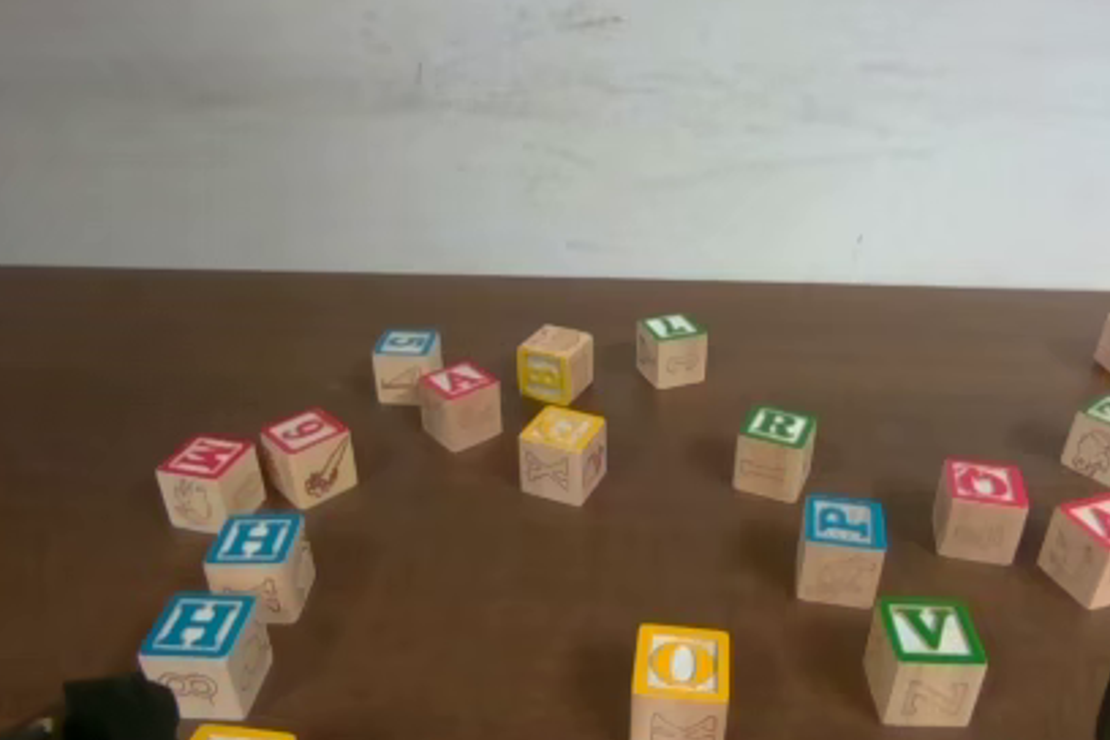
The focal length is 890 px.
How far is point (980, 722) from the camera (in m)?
0.302
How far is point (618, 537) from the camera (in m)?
0.387
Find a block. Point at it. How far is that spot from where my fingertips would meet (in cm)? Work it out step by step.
Where the fingertips would meet: at (601, 715), depth ~ 9.5 cm
Block: at (678, 725), depth ~ 28.0 cm
Forward = object depth - fingertip depth = 28.0 - 9.5 = 18.5 cm
Right of the fingertips ~ 2.3 cm
Down from the fingertips ~ 6.9 cm
Straight-line distance = sqrt(forward**2 + right**2 + down**2) = sqrt(18.5**2 + 2.3**2 + 6.9**2) = 19.9 cm
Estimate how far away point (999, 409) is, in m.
0.481
